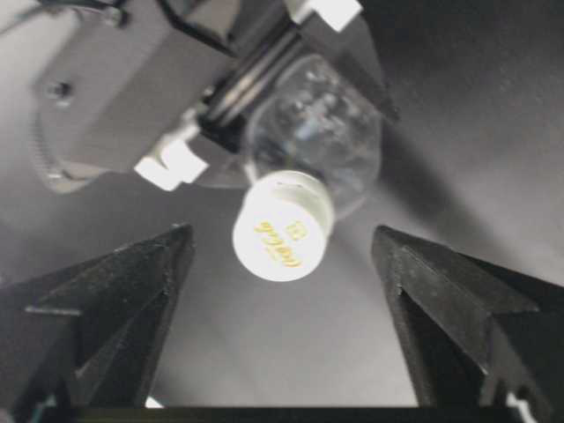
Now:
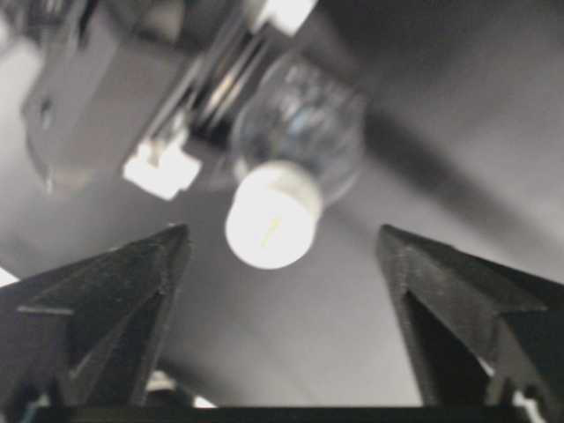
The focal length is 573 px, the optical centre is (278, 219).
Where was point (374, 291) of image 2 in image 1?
[355, 311]
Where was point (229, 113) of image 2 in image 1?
[244, 112]
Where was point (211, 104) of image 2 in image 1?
[227, 100]
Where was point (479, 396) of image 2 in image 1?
on the gripper
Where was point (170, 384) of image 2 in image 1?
hidden
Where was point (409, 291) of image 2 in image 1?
on the gripper
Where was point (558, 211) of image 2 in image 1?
[553, 255]
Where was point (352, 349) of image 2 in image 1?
[324, 366]
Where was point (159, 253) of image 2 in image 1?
on the gripper
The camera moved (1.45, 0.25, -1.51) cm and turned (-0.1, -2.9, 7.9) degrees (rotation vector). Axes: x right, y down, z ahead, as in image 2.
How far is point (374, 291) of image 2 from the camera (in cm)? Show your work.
In image 1: (355, 311)
Lens distortion: small
With the camera's turn undone = (355, 311) rotated by (0.1, 2.9, -7.9) degrees = (397, 297)
Shift in x = 397 - 374 = 23 px
Pixels from centre = 397 - 278 = 119 px
Depth = (focal length × move right - pixels from centre × move ahead) / shift = (573 × 1.45 - 119 × (-1.51)) / 23 = (830.85 - (-179.69)) / 23 = 1010.54 / 23 = 43.9 cm
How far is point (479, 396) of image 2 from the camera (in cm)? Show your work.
In image 1: it moves with the camera, so can't triangulate
Estimated depth ≈ 11.5 cm
